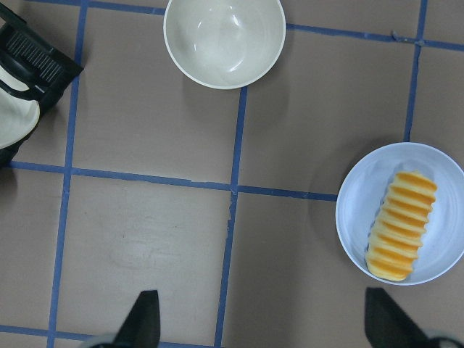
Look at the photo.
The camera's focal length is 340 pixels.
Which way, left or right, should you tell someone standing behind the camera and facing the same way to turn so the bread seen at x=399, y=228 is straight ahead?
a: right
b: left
a
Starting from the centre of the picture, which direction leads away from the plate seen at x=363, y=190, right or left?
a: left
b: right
a
